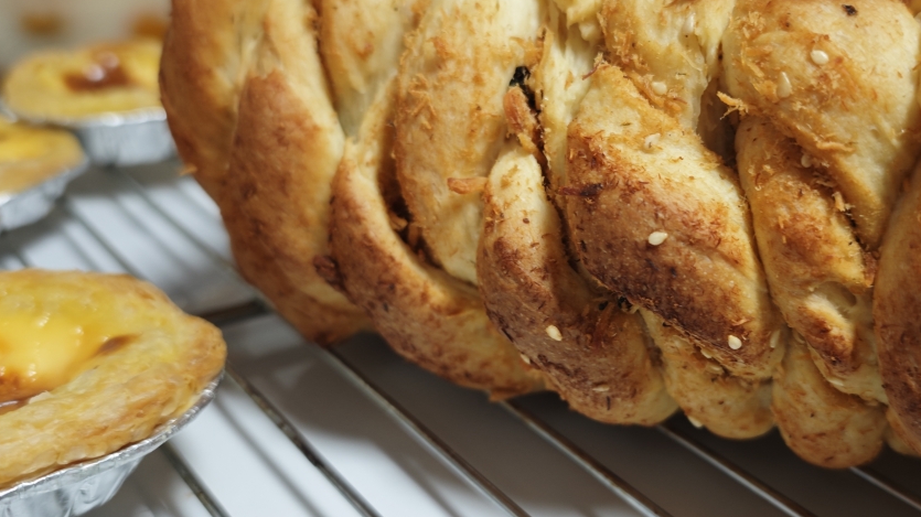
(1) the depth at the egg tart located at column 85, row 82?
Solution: Around 458 millimetres
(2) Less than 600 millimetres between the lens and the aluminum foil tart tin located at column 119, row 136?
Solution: Yes
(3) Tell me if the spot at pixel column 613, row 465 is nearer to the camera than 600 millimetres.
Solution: Yes
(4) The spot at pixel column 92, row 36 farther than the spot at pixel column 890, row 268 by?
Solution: Around 210 millimetres
